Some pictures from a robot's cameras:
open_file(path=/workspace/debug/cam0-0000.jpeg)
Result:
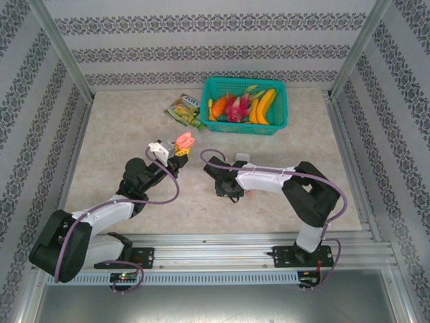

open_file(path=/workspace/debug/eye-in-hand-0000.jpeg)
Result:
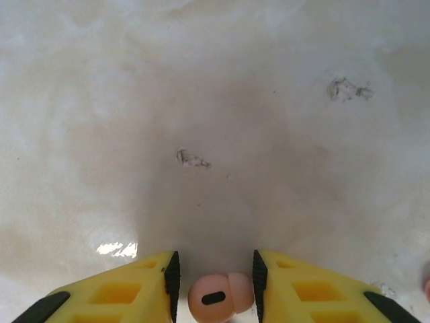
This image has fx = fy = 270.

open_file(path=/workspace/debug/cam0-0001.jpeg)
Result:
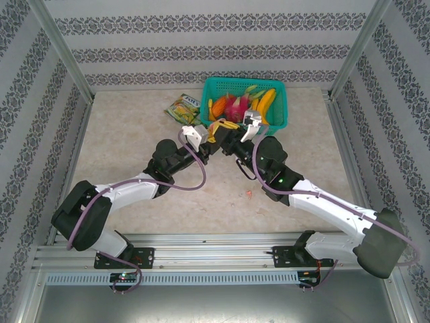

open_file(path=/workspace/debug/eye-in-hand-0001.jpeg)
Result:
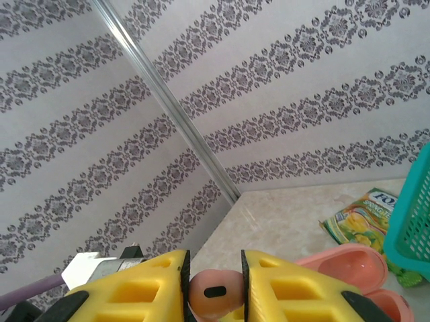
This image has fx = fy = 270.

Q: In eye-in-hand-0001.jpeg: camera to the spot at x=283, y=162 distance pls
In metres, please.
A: 0.729
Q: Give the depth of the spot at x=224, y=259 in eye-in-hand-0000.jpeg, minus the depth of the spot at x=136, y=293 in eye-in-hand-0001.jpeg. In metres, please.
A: 0.022
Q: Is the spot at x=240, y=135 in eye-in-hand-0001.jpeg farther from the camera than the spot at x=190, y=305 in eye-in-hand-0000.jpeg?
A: yes
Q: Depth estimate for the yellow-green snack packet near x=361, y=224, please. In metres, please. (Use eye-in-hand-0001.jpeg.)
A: 0.479
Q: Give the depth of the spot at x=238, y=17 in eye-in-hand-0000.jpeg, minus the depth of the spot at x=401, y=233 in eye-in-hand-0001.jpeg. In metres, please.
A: -0.261
